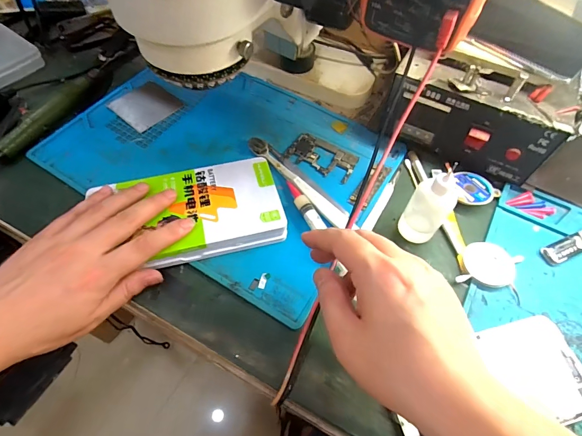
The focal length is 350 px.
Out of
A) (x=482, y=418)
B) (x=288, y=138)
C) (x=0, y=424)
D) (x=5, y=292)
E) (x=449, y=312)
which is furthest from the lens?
(x=0, y=424)

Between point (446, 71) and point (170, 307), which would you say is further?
point (446, 71)

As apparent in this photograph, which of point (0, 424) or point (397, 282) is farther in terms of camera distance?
point (0, 424)

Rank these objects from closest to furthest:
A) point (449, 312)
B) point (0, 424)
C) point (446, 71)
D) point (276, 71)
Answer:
point (449, 312), point (446, 71), point (276, 71), point (0, 424)

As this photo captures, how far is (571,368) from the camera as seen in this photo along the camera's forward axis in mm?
275

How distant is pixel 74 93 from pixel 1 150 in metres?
0.10

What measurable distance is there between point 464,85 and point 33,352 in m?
0.41

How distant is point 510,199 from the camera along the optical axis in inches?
14.23

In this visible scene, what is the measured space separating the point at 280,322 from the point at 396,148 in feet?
0.77

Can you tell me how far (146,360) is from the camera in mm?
973

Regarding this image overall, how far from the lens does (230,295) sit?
306 mm

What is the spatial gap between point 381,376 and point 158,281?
200 mm

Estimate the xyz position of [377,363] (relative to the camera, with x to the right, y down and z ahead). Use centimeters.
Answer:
(4.6, 7.8, 18.6)

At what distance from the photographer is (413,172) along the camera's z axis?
15.11 inches

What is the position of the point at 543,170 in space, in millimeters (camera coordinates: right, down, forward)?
(252, -48, 349)

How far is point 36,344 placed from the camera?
0.25 metres

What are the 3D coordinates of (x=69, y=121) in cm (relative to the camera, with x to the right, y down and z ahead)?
(-26.0, -11.3, 40.9)

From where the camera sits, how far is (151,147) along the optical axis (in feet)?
1.30

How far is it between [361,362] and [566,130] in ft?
0.91

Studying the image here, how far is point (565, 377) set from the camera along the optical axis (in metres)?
0.27

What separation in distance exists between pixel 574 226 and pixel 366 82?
0.27 metres

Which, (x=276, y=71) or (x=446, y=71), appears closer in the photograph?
(x=446, y=71)

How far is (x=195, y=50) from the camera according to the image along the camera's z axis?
0.25 m
